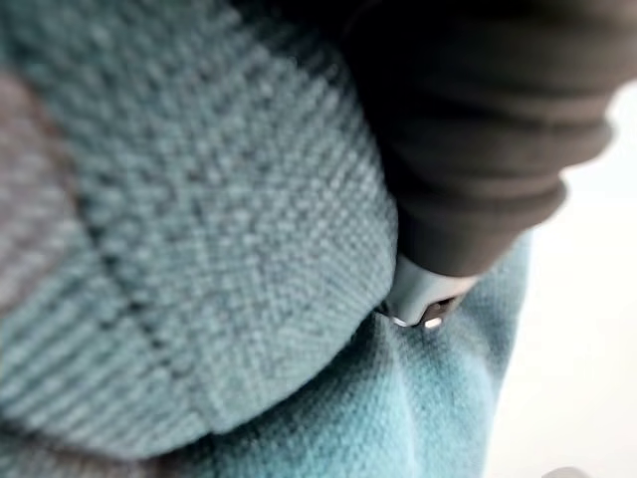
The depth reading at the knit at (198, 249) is 5 centimeters.
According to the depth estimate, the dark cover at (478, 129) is 5 centimeters from the camera.
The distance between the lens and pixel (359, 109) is 6 centimeters.
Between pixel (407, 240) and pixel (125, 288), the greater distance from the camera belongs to pixel (407, 240).
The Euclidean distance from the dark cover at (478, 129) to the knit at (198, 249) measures 5 centimeters.
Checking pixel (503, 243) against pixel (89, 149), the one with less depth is pixel (89, 149).
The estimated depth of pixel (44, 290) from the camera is 4 centimeters.
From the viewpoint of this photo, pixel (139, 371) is 5 centimeters away.
